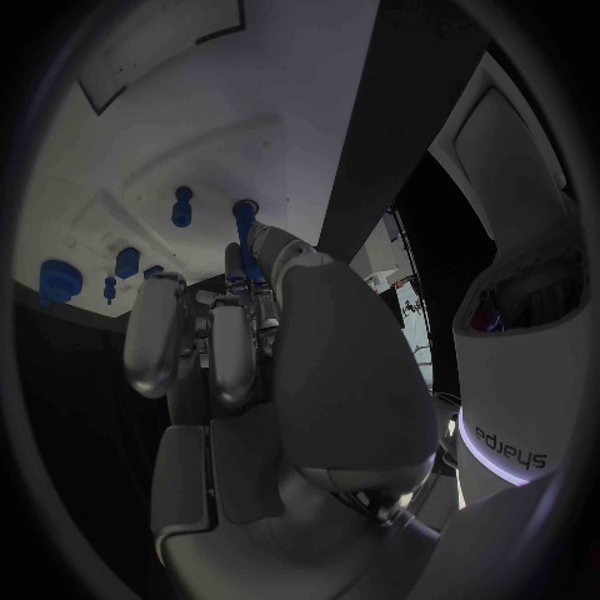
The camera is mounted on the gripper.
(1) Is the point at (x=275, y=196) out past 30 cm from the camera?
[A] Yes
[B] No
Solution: B
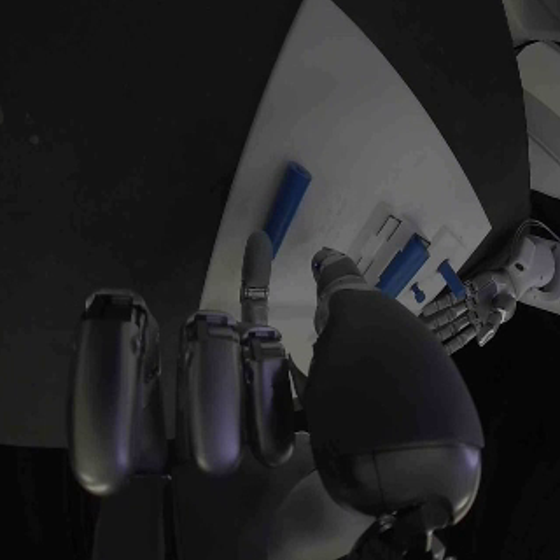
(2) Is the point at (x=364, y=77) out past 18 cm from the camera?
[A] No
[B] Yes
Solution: A
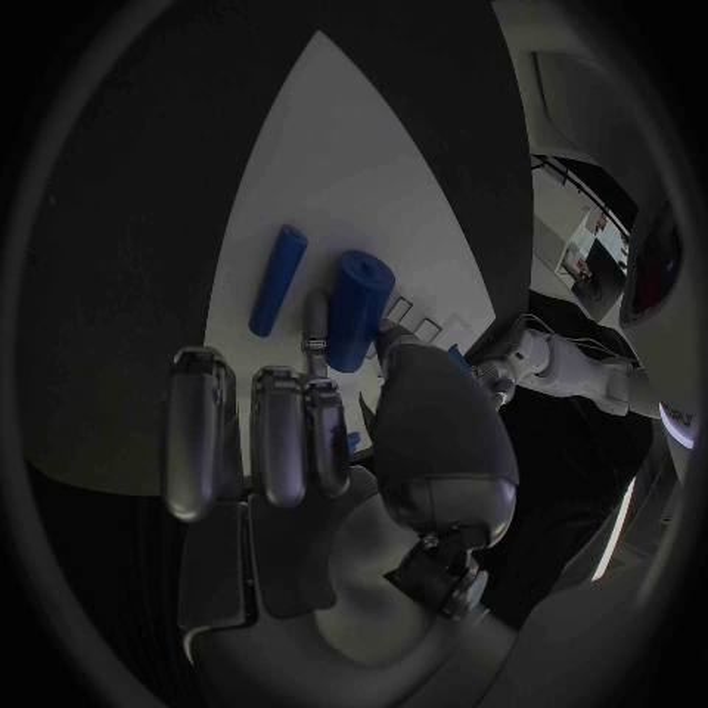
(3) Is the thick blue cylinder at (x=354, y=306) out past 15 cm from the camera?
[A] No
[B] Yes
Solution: A
